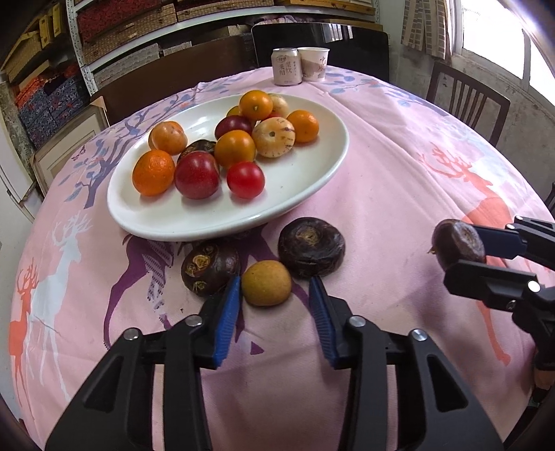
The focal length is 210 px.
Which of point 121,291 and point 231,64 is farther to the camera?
point 231,64

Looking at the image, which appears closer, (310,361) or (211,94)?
(310,361)

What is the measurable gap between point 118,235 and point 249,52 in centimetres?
119.0

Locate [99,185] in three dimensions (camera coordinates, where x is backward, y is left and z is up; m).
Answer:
(-0.242, 0.271, 0.067)

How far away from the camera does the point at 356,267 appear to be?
13.3 centimetres

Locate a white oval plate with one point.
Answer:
[301, 187]

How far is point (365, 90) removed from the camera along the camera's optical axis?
334 millimetres

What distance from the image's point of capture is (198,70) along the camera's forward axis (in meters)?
0.848

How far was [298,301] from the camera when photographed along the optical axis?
0.409 ft

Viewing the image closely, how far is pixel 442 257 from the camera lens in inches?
3.14

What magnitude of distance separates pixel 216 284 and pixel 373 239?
11.3cm

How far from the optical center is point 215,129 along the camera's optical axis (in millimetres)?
200

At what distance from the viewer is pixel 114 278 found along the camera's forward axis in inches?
5.65

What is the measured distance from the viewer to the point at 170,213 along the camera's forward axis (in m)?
0.171

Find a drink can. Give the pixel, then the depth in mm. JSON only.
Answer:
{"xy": [285, 66], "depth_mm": 361}

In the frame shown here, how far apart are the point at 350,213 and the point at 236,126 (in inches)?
5.49

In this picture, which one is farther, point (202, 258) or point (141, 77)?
point (141, 77)

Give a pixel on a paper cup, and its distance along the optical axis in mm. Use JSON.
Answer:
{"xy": [314, 62], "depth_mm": 362}

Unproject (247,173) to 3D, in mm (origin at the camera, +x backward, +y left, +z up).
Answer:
(-156, 20, 41)

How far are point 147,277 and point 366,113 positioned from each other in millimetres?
346

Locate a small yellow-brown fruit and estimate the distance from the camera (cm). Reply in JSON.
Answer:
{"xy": [266, 283], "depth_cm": 11.3}

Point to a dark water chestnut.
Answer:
(457, 244)
